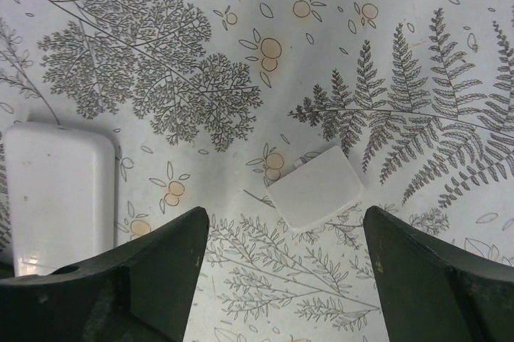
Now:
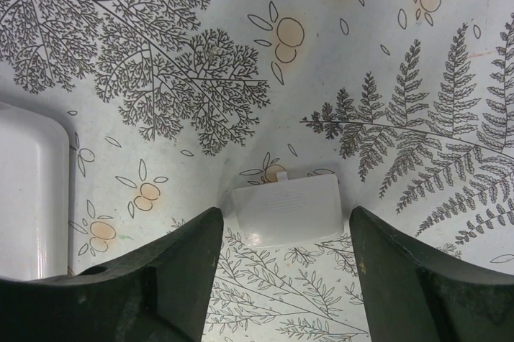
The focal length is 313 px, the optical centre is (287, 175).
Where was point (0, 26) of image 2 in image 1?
[69, 73]
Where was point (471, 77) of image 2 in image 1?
[416, 62]
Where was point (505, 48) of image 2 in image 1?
[436, 36]
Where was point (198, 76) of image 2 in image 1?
[207, 90]
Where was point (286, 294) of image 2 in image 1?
[299, 273]
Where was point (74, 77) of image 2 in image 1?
[118, 103]
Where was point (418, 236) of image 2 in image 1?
[405, 203]
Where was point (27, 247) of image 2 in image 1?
[83, 240]
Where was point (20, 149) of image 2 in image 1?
[81, 157]
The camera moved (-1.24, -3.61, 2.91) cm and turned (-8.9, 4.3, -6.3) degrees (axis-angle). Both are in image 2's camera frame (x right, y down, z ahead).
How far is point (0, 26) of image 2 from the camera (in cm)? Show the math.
Match in image 1: (69, 73)
Lens distortion: small
Corrected for the turn = (69, 73) rotated by (8.9, -4.3, 6.3) degrees = (31, -21)
Shift in y = -21 − 26 = -47 px
Pixels from centre = -21 − 175 = -196 px
Depth = (focal length × move down − pixels from centre × move ahead) / shift = (313 × (-3.61) − (-196) × 2.91) / (-47) = (-1129.93 − (-570.36)) / (-47) = -559.57 / (-47) = 11.9 cm
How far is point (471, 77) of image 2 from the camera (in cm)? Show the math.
Match in image 1: (416, 62)
Lens distortion: small
Corrected for the turn = (416, 62) rotated by (8.9, -4.3, 6.3) degrees = (412, 22)
Shift in x = 412 − 471 = -59 px
Pixels from centre = 412 − 287 = 125 px
Depth = (focal length × move right − pixels from centre × move ahead) / shift = (313 × (-1.24) − 125 × 2.91) / (-59) = (-388.12 − 363.75) / (-59) = -751.87 / (-59) = 12.7 cm
